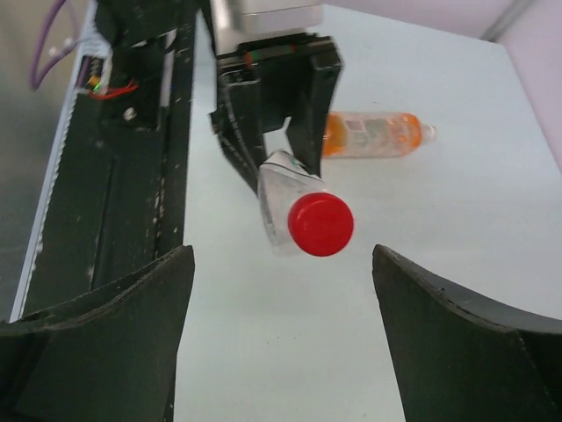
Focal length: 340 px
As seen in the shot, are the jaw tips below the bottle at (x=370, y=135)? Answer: yes
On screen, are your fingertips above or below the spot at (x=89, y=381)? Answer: above
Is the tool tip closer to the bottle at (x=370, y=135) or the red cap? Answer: red cap
